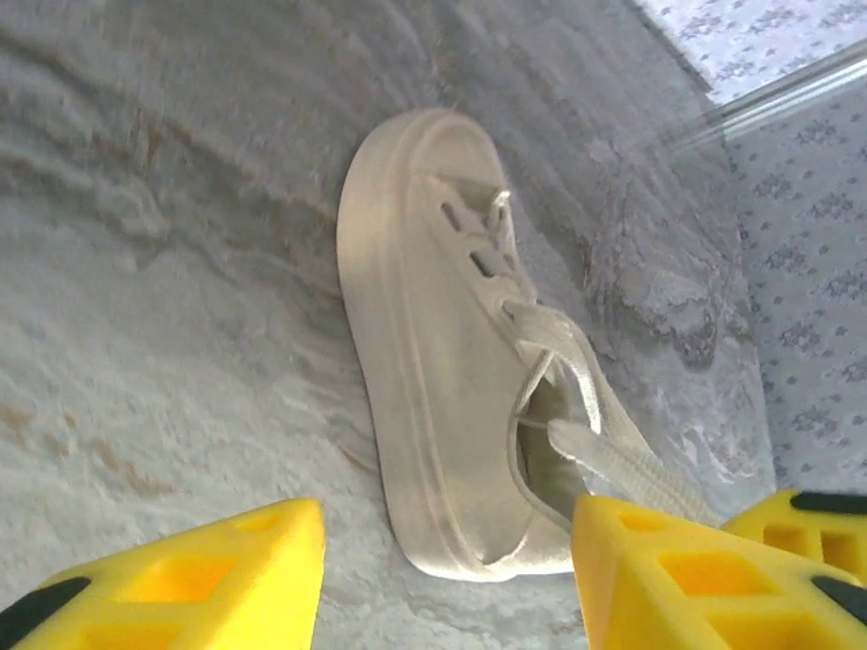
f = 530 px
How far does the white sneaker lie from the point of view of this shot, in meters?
It's 0.228 m away.
